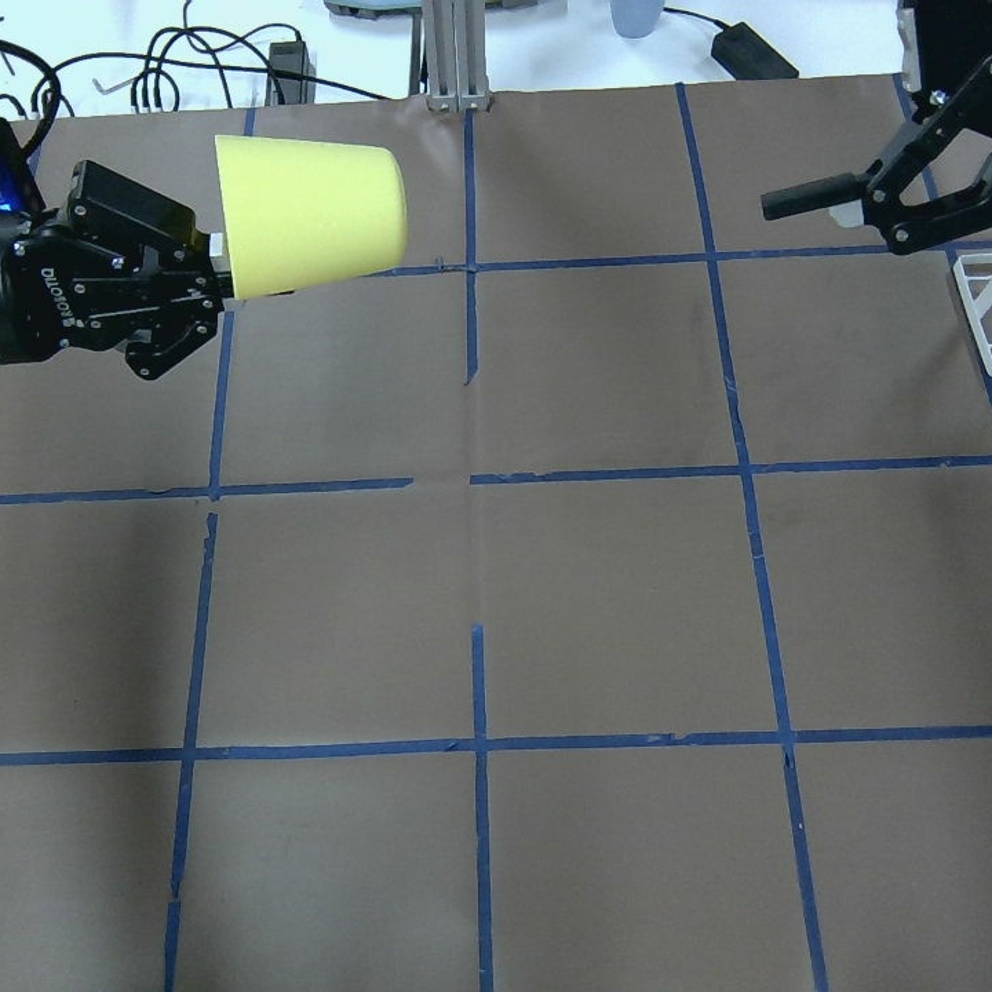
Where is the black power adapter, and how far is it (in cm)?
(737, 47), 116.4 cm
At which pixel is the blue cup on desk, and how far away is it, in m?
(634, 18), 1.180 m
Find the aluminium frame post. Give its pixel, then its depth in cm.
(456, 65), 100.5 cm
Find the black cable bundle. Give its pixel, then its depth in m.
(288, 73), 1.190 m
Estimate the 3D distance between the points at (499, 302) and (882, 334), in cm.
36.8
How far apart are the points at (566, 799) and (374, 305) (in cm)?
50.9
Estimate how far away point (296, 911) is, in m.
0.742
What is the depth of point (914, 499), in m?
0.852
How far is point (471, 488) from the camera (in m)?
0.878
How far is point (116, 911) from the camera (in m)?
0.747
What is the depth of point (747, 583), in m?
0.830
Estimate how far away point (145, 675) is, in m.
0.826
